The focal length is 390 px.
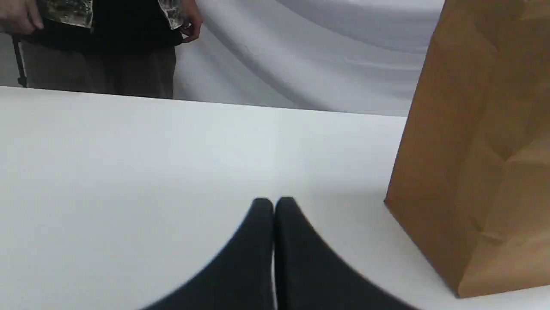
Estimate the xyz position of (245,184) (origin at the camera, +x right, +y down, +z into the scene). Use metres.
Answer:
(-0.032, 0.065, 0.486)

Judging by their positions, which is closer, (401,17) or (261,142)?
(261,142)

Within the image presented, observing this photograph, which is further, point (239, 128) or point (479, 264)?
point (239, 128)

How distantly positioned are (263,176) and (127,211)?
0.556ft

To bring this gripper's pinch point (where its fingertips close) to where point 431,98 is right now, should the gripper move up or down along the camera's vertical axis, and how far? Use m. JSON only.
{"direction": "up", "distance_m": 0.064}

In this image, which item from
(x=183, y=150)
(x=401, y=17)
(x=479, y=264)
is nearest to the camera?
(x=479, y=264)

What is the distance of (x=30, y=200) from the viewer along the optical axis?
0.43 meters

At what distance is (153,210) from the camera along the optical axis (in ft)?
1.41

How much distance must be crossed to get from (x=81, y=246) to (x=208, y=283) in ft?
1.18

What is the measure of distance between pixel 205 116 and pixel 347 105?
0.79m

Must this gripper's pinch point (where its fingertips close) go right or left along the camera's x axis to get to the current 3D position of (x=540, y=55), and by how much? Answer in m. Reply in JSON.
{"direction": "right", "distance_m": 0.197}

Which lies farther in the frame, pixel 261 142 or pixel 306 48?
pixel 306 48

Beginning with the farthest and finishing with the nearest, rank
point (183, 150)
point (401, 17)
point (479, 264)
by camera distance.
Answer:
1. point (401, 17)
2. point (183, 150)
3. point (479, 264)

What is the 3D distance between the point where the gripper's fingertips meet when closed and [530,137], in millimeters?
264

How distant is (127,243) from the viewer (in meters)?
0.39

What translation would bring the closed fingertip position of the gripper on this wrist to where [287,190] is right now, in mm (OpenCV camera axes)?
(19, 42, 360)

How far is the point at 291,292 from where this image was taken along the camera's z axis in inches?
2.68

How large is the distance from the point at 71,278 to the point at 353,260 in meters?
0.26

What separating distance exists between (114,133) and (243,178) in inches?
8.85

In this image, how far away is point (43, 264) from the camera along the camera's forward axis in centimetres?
35.3

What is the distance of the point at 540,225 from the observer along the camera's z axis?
1.090 ft

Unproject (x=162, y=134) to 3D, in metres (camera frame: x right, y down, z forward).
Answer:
(-0.164, 0.003, 0.587)

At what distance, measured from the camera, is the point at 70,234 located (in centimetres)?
39.0

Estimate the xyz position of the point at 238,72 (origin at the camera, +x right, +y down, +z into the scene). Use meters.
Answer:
(-0.104, -0.196, 1.258)

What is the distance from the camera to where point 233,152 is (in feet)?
1.83

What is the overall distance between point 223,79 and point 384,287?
3.269 ft

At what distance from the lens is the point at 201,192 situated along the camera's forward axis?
466 mm
